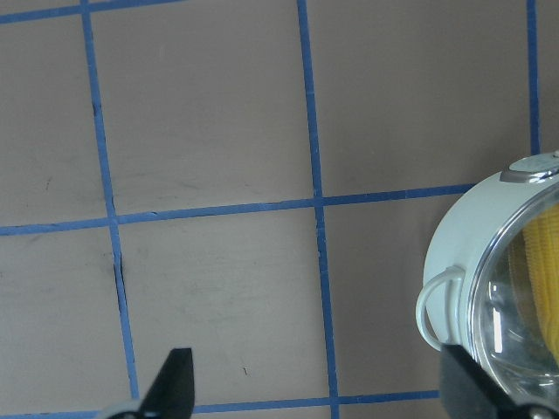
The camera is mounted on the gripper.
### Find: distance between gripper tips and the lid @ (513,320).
Approximately 34.3 centimetres

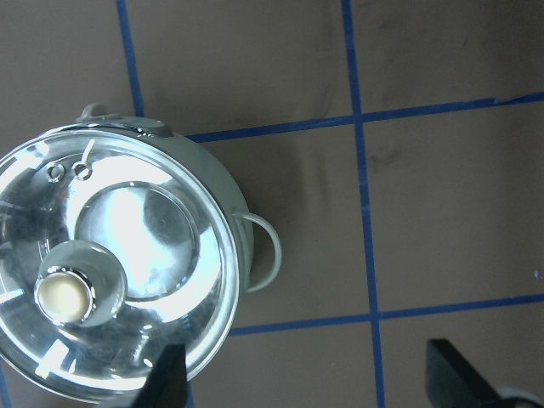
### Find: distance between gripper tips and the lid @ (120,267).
Approximately 19.7 centimetres

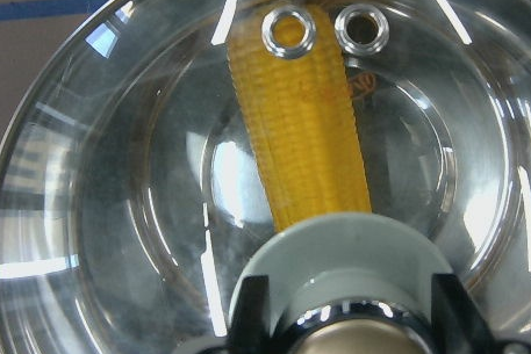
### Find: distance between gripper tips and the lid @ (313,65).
Approximately 9.6 centimetres

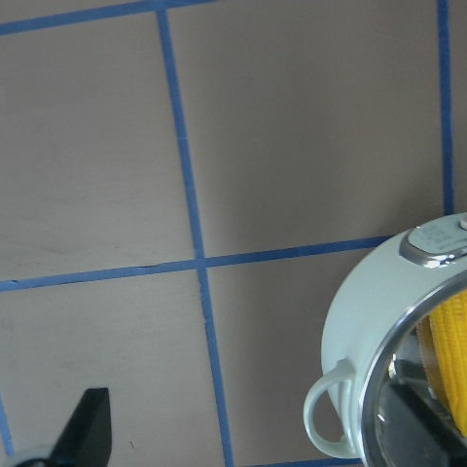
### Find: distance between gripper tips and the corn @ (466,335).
Approximately 26.0 centimetres

